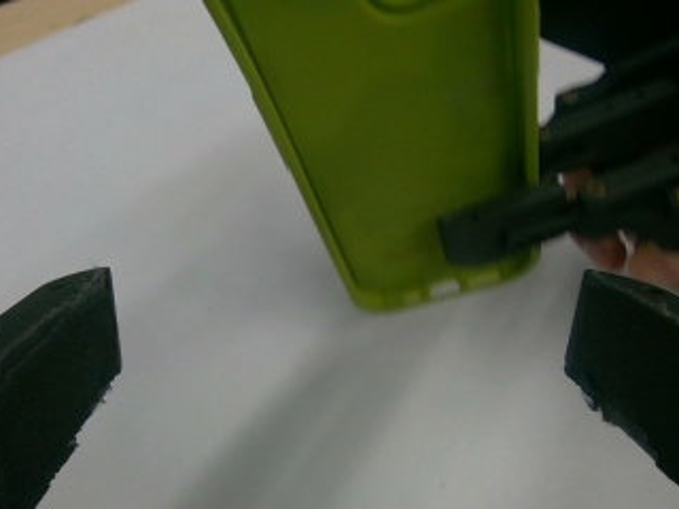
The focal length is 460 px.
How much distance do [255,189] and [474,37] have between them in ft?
0.531

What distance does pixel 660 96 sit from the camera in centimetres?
16.4

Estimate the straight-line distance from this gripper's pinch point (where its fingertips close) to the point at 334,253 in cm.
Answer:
5.6

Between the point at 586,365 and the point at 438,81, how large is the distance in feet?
0.284

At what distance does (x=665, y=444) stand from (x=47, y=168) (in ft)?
0.935

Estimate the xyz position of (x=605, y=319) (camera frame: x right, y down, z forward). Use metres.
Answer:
(0.046, 0.011, 0.084)

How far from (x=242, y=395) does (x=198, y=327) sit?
0.038 meters

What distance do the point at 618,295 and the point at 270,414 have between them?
14.9 cm

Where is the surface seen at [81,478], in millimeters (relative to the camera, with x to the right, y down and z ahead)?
(-98, 85, 166)

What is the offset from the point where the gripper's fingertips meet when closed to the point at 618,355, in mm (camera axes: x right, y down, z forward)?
(47, 10, -33)

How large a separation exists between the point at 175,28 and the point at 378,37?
0.281 m

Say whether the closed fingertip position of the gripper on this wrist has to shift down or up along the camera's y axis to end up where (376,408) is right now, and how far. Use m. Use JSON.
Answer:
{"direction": "down", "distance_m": 0.060}

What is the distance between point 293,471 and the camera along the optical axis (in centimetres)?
18.3

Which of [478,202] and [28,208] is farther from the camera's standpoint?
[28,208]

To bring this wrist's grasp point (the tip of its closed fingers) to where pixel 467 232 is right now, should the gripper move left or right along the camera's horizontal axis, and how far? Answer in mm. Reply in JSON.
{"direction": "right", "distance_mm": 41}

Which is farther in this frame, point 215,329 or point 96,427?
point 215,329

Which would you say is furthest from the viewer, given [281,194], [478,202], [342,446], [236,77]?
[236,77]

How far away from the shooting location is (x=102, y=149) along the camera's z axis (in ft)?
0.856

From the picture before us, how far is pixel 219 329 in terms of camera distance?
21.1cm

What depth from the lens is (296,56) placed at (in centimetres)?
12.5

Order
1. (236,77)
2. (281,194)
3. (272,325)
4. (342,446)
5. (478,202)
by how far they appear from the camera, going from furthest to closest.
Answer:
(236,77) → (281,194) → (272,325) → (342,446) → (478,202)

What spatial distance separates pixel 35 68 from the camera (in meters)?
0.291

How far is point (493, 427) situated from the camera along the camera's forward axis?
211 millimetres

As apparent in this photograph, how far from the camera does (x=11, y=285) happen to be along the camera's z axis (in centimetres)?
20.3

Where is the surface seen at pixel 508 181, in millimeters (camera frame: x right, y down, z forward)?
(58, -25, 164)

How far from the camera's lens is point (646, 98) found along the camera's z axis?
0.166m
